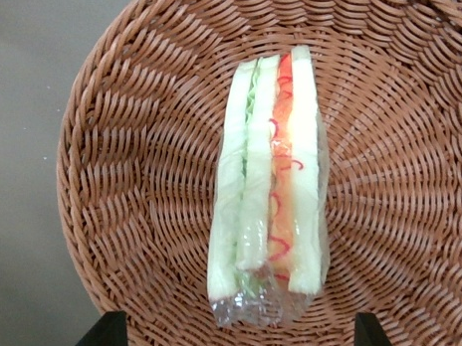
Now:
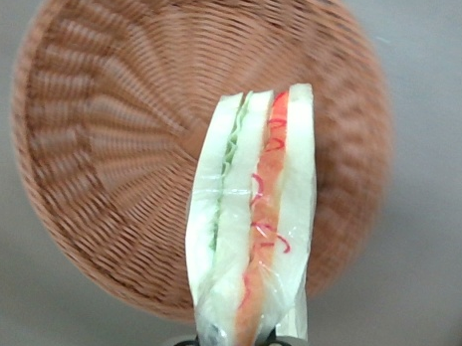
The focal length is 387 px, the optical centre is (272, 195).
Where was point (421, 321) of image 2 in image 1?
out of view
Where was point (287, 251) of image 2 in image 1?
moved
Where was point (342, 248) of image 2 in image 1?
out of view
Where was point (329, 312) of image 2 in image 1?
out of view
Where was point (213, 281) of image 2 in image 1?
moved
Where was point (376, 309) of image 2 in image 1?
out of view
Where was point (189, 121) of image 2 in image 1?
hidden
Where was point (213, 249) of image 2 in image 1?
moved
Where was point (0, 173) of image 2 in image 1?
[18, 202]
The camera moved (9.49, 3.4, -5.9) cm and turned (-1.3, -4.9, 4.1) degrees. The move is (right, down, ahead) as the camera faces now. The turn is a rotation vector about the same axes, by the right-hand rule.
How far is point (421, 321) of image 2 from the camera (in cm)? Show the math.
Match in image 1: out of view, so can't triangulate
Estimated depth ≈ 35.3 cm
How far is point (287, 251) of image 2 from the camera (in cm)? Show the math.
Match in image 1: it moved, so can't triangulate
Estimated depth ≈ 13.7 cm
